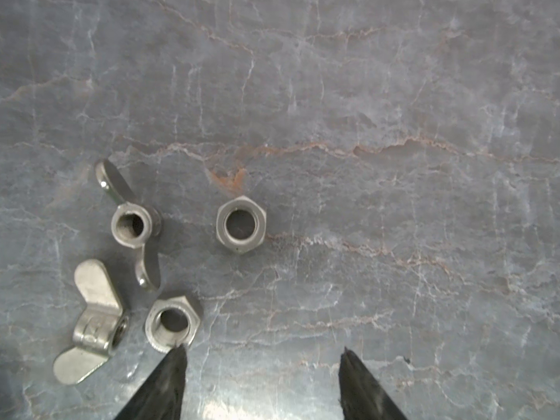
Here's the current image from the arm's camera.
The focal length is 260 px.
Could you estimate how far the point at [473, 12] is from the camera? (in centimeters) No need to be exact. About 16 centimeters.
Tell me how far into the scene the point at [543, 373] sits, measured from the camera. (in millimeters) Estimated at 161 millimeters.
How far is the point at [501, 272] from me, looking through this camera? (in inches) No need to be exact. Approximately 6 inches.
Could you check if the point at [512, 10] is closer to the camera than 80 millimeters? Nope.
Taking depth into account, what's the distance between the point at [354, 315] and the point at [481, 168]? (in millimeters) It comes to 107 millimeters.
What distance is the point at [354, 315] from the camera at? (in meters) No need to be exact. About 0.14 meters from the camera.
